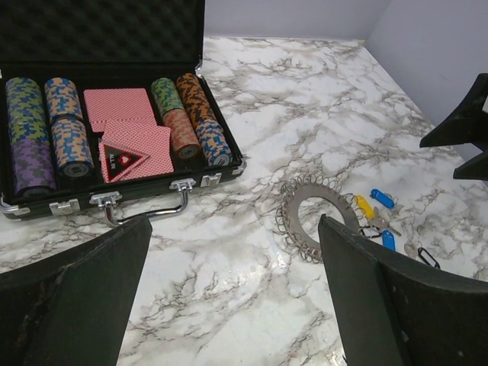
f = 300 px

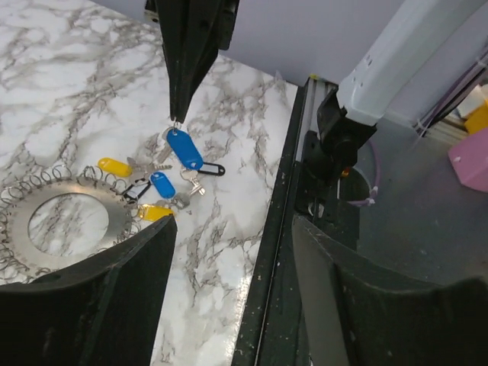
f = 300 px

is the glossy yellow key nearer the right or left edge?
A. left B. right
A.
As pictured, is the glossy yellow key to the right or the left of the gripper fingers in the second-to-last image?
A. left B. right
B.
